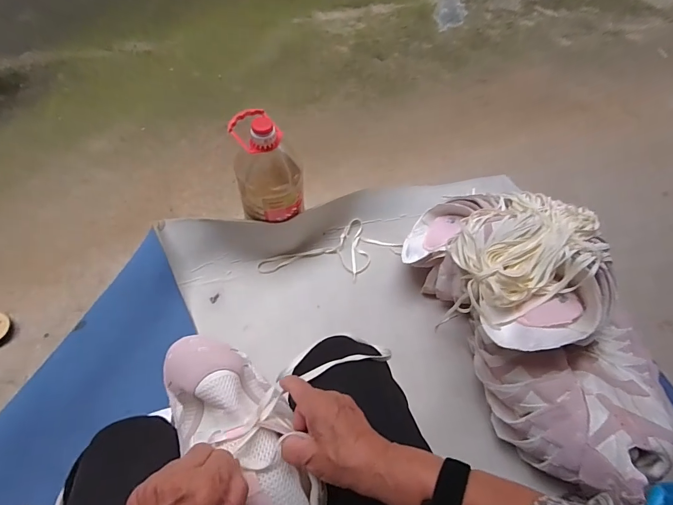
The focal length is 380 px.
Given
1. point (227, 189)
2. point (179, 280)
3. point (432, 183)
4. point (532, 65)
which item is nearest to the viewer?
point (179, 280)

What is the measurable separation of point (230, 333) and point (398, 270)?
429 millimetres

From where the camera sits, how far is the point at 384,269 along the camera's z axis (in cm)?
94.9

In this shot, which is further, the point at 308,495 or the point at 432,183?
the point at 432,183

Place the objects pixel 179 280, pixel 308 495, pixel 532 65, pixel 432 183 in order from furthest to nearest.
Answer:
pixel 532 65 → pixel 432 183 → pixel 179 280 → pixel 308 495

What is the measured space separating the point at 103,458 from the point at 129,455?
0.024m

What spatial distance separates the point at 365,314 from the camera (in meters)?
0.884

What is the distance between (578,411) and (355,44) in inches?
57.76

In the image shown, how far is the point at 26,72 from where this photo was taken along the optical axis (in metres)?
1.294

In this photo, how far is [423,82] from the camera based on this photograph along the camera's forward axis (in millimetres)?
1421

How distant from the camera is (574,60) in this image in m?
1.454

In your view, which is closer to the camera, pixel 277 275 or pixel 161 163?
pixel 277 275

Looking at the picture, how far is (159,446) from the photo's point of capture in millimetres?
411

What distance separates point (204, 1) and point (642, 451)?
7.233ft

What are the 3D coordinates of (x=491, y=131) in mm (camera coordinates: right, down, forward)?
(540, -422, 1310)

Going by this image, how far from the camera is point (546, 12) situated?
66.38 inches

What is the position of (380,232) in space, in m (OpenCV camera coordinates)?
(0.120, -0.054, 1.015)

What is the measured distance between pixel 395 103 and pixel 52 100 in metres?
1.149

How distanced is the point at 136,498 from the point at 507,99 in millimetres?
1558

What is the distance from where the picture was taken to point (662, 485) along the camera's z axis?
0.723 meters

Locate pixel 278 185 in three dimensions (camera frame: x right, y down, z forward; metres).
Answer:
(-0.121, -0.139, 0.783)

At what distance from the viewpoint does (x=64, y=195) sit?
3.329 feet
